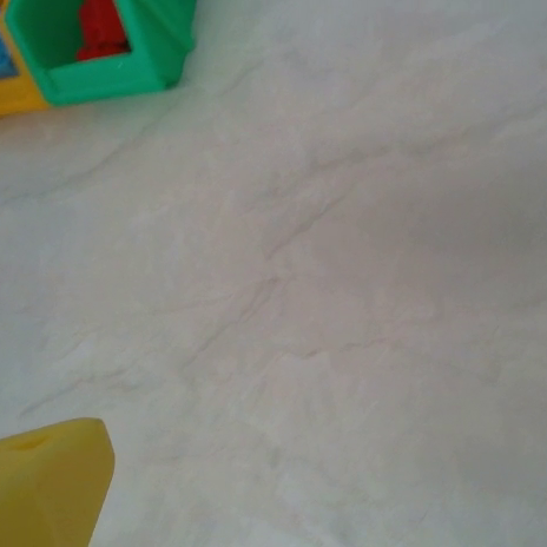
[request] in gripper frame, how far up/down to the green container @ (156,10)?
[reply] 0.092 m up
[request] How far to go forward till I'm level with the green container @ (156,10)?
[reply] ~0.316 m
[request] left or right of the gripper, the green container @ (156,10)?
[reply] left
